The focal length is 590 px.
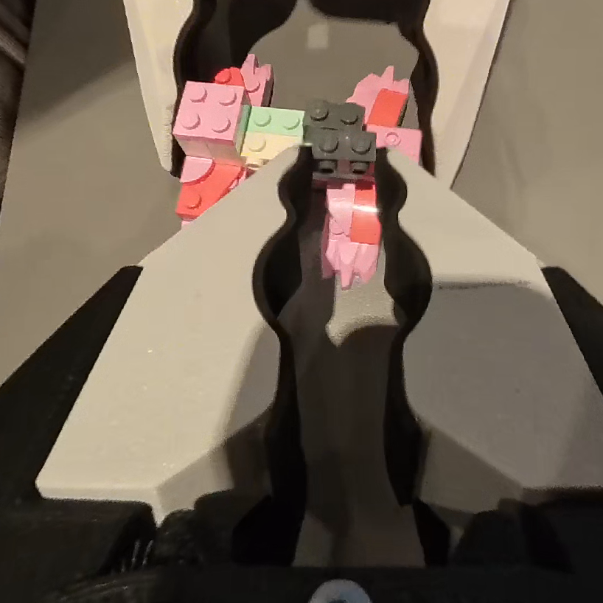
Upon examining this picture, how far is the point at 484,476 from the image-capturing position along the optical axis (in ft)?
0.224

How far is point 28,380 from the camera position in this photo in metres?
0.082

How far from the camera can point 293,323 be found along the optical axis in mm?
167

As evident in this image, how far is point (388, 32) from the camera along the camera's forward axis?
0.183 meters

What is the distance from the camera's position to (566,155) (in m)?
0.169

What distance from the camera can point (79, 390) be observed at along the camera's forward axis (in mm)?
81

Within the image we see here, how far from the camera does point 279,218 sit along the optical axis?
0.106m

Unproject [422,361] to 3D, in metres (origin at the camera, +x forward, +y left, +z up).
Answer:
(0.080, -0.016, -0.007)

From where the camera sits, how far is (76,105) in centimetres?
18.9

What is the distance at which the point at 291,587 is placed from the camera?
0.057 metres

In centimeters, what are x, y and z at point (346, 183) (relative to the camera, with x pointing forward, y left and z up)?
(15.3, -1.2, 3.3)
